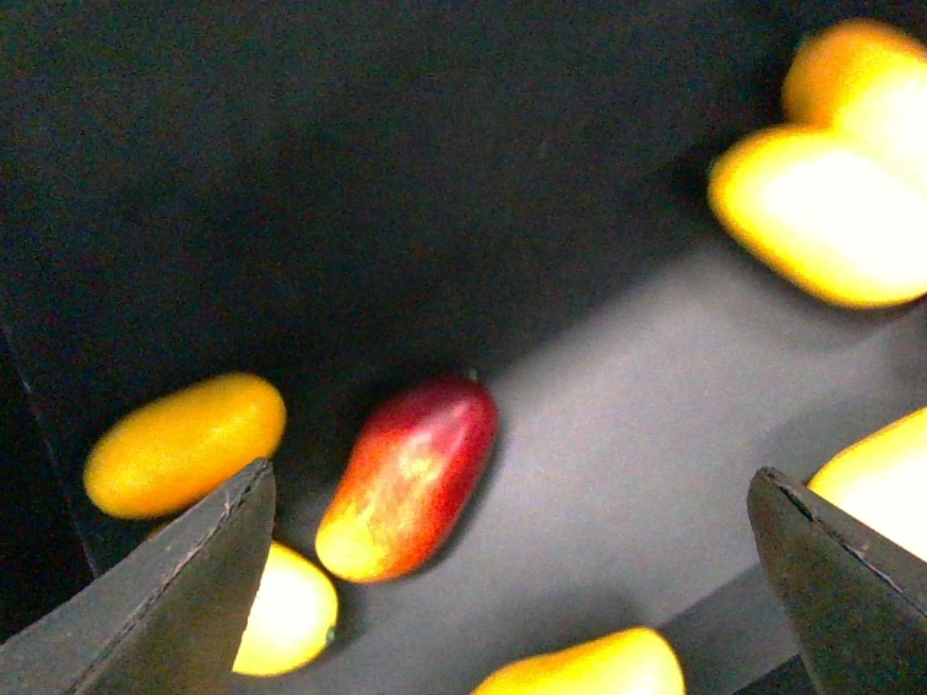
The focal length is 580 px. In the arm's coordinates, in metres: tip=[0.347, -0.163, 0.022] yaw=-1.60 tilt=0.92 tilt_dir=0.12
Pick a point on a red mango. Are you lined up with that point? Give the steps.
Red mango: pixel (409, 479)
Where the gripper would land if lowered straight down: (558, 552)
Error right in the image ≈ -0.066 m
Error up in the image ≈ 0.030 m
Image right, in the arm's axes = (cos(yaw), sin(yaw)) = (cos(-1.60), sin(-1.60)) = (-0.029, -1.000)
Image up, in the arm's axes = (-sin(yaw), cos(yaw)) = (1.000, -0.029)
Move = error right × image right + error up × image up = -0.066 × (-0.029, -1.000) + 0.030 × (1.000, -0.029) = (0.032, 0.065) m
New position = tip + move = (0.347, -0.163) + (0.032, 0.065) = (0.379, -0.098) m
Length of the move = √(0.032² + 0.065²) = 0.072 m
Lined up (within 0.02 m)? 0.072 ≥ 0.02, so no
